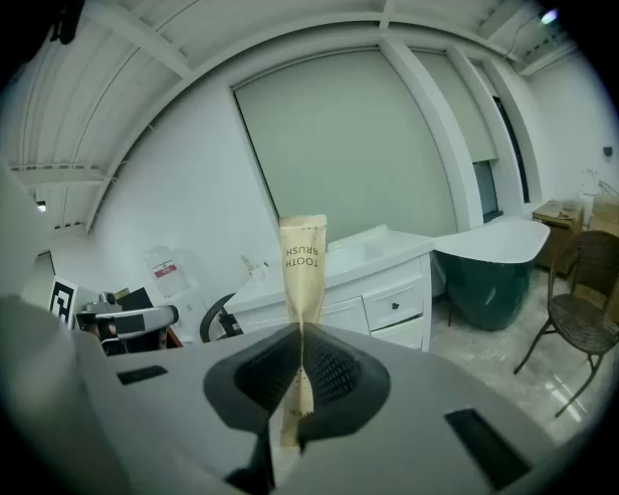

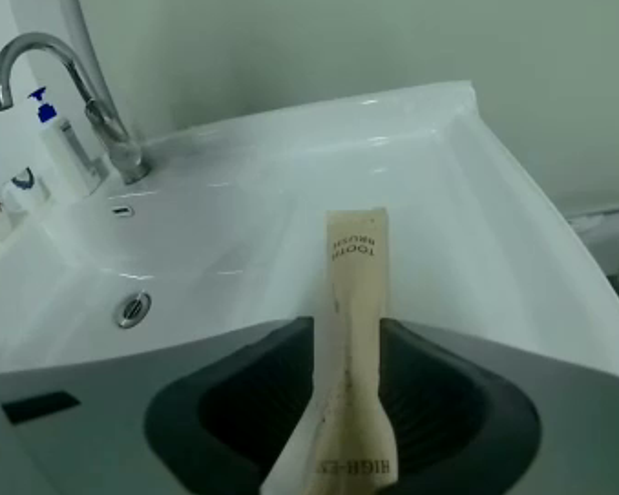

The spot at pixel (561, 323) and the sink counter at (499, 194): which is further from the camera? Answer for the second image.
The sink counter at (499, 194)
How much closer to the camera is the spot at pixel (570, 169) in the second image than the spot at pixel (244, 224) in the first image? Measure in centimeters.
65.6 centimetres
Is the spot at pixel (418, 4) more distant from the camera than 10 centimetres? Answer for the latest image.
Yes
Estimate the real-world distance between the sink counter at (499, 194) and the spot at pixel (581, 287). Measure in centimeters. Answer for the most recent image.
9.9 centimetres
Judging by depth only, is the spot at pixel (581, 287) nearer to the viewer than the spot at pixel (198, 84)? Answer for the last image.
Yes
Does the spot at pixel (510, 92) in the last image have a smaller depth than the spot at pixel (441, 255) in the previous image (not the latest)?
Yes
